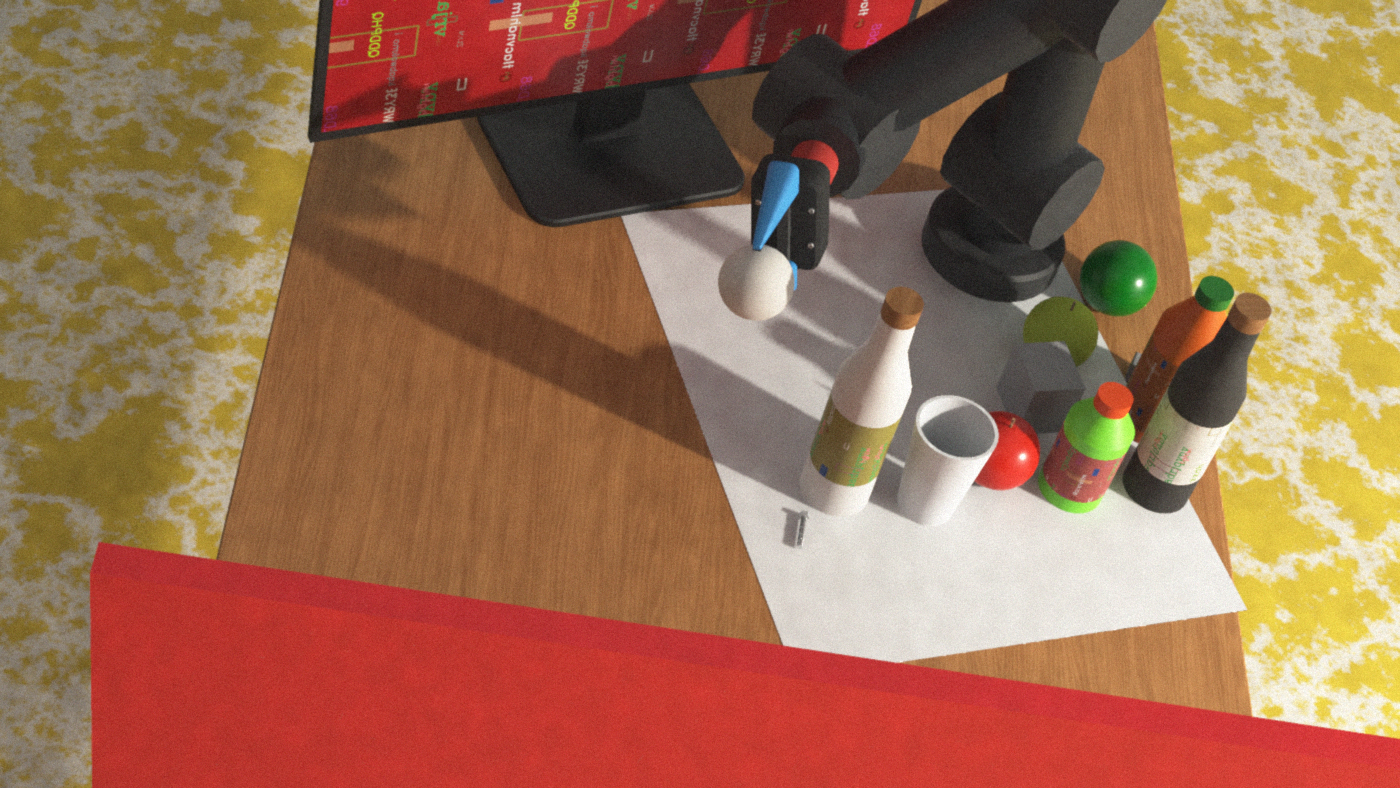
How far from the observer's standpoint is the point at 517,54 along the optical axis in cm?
197.7

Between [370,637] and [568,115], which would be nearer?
[370,637]

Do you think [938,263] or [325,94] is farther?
[938,263]

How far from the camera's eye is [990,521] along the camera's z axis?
1.92 metres

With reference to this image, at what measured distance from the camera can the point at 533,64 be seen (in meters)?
2.00

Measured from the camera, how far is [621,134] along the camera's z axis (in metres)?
2.13

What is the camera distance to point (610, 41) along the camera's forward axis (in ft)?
6.61

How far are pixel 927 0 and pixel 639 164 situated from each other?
0.44m

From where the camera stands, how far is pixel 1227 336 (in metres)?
1.83

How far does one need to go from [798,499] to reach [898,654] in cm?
16.5

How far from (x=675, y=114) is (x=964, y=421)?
476mm

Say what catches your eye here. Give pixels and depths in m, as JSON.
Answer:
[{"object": "cup", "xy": [944, 457], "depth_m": 1.823}, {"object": "block", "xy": [1040, 384], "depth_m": 1.954}]

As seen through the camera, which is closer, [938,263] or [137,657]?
[137,657]

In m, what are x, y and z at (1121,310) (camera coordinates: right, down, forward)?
(0.385, -0.076, 2.079)

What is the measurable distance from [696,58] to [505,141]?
19.2cm

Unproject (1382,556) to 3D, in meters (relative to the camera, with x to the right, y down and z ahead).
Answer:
(0.859, 0.205, 2.862)

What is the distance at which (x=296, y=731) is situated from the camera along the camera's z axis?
48.76 inches

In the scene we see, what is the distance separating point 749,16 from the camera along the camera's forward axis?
2.07 m
